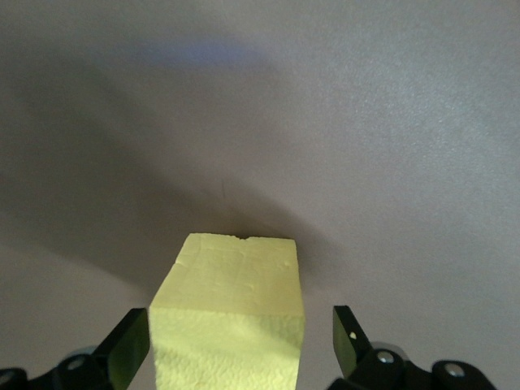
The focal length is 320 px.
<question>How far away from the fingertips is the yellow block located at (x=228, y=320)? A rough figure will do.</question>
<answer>Approx. 0.05 metres.</answer>
